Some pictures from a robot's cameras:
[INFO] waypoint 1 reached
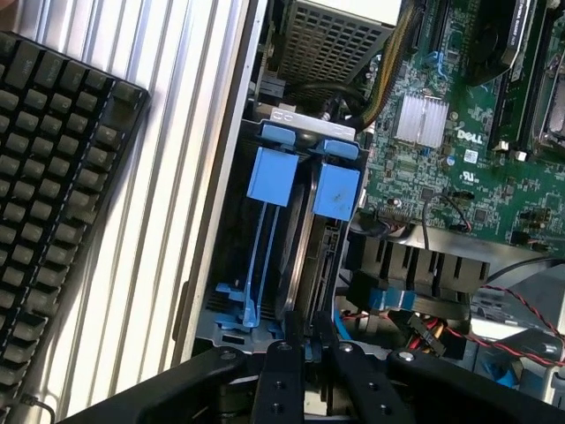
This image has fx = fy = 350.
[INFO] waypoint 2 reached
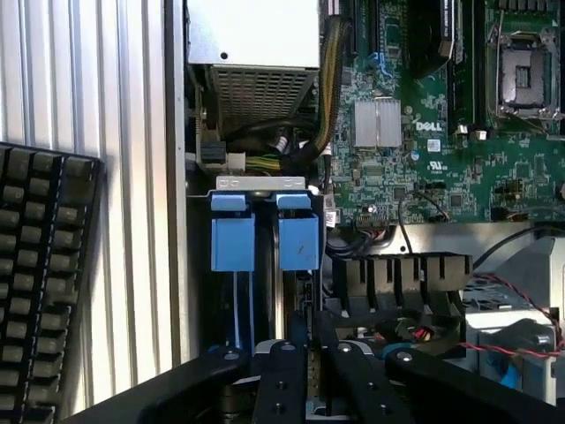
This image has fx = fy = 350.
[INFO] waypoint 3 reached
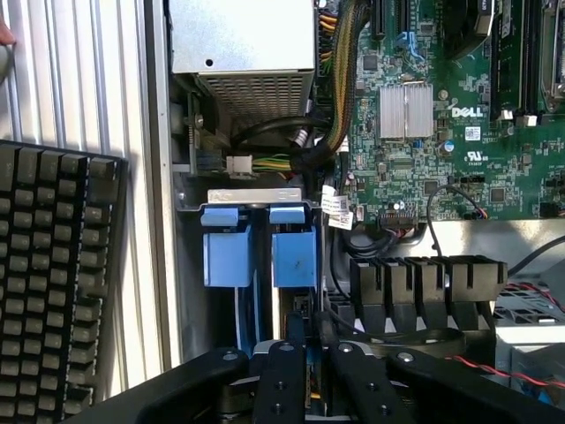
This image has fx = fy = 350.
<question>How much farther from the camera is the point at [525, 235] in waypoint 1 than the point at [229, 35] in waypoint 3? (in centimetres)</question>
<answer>17.8</answer>
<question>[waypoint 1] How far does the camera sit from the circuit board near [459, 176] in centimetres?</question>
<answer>33.3</answer>
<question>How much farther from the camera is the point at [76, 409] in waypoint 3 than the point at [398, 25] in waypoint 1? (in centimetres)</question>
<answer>7.0</answer>
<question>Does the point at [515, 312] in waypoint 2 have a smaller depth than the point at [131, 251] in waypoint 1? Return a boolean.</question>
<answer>True</answer>
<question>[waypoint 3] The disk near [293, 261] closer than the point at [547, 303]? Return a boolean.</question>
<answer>True</answer>
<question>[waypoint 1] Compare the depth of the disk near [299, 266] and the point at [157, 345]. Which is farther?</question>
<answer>point at [157, 345]</answer>
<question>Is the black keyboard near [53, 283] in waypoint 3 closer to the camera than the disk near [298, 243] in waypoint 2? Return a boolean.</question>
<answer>False</answer>
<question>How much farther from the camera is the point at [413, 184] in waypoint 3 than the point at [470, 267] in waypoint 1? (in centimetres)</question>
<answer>4.5</answer>
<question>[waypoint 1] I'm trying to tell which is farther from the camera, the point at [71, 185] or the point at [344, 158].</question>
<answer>point at [71, 185]</answer>
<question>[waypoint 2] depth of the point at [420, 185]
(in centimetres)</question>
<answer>33.1</answer>
